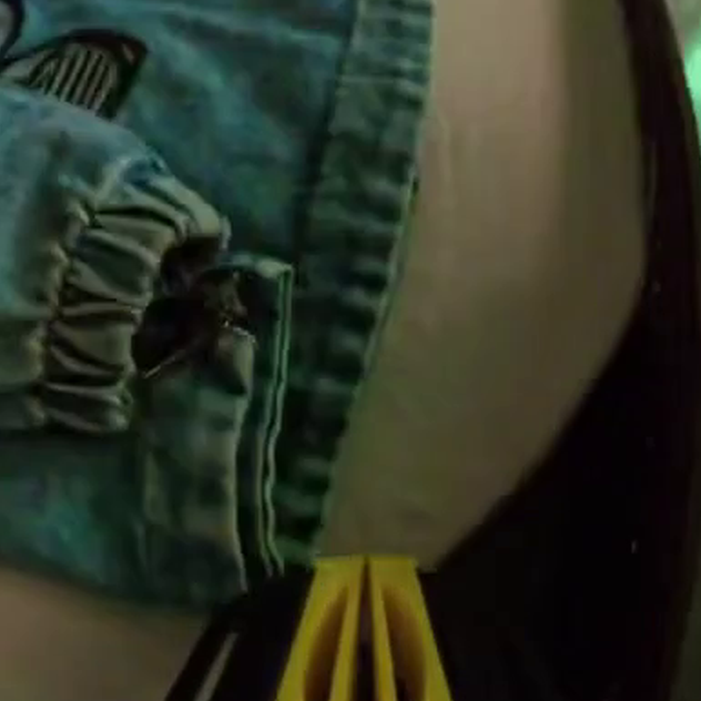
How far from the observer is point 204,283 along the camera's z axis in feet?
0.65

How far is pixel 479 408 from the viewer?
0.24 m

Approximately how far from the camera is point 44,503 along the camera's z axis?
184 mm

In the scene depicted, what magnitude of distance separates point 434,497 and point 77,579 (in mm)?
161

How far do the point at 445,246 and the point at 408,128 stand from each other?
0.06 metres

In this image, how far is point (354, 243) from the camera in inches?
8.93

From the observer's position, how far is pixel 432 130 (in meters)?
0.28

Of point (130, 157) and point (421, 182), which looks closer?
point (130, 157)

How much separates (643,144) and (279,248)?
0.24m

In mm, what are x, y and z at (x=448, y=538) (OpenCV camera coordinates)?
(45, 82, 217)

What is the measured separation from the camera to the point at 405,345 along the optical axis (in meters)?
0.24

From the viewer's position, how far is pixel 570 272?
266 millimetres

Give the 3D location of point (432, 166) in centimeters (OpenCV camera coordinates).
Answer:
(4.0, -9.7, 27.0)

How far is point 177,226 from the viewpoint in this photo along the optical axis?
18.8 centimetres

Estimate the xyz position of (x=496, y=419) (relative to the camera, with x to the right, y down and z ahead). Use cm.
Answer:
(6.8, 3.0, 23.7)

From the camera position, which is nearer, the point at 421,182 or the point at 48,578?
the point at 48,578

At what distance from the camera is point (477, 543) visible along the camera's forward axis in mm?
220

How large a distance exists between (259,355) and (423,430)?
0.08m

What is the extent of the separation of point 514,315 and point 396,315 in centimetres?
6.0

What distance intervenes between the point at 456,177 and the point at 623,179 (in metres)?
0.11
